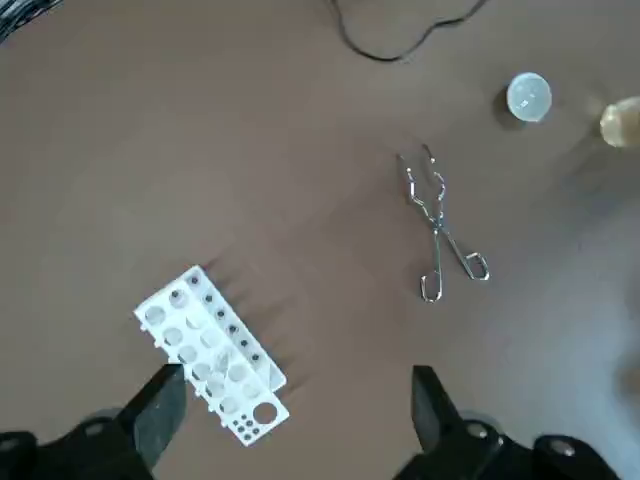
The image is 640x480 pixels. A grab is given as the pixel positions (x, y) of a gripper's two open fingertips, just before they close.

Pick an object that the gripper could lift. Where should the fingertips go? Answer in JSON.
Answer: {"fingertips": [[514, 70], [529, 129]]}

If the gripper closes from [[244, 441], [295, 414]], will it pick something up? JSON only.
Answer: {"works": false, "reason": "slips"}

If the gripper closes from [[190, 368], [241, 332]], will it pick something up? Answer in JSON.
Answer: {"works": true}

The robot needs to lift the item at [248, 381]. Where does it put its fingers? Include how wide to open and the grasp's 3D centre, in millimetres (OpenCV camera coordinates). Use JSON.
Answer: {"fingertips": [[190, 375], [246, 336]], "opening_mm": 89, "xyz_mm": [-134, 143, 502]}

